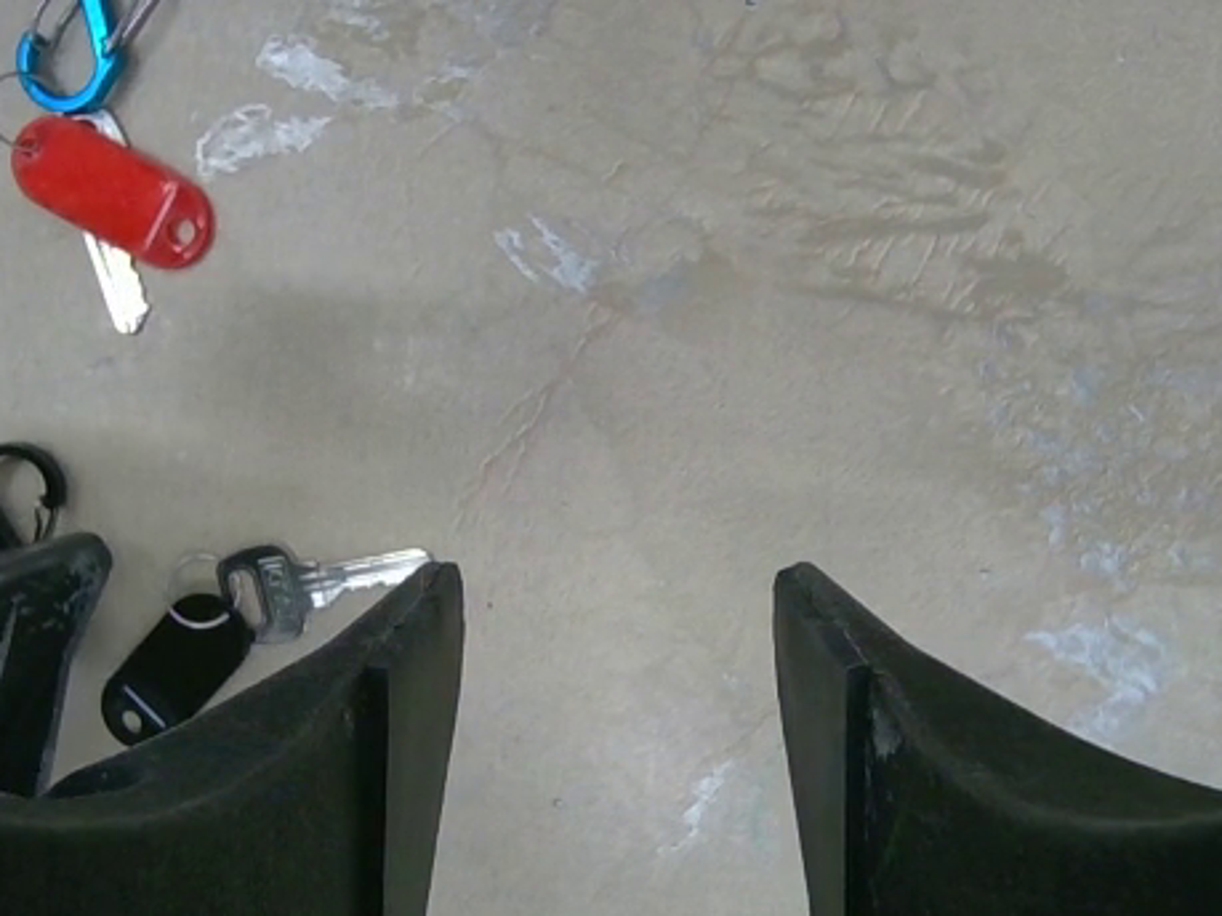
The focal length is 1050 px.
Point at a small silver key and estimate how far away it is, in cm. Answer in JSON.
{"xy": [291, 589], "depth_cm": 25.5}
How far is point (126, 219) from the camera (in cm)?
24.4
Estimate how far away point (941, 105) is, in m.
0.231
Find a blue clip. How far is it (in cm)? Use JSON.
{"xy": [107, 30], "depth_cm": 23.7}
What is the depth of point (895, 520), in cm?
24.3
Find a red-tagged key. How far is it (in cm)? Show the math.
Location: (102, 185)
Endpoints: (17, 141), (208, 243)
Apparent size = √((208 − 17)² + (243 − 141)²) = 217 px
True size ≈ 5.0 cm
Depth = focal length × true size / apparent size = 1050 × 5.0 / 217 = 24.2 cm
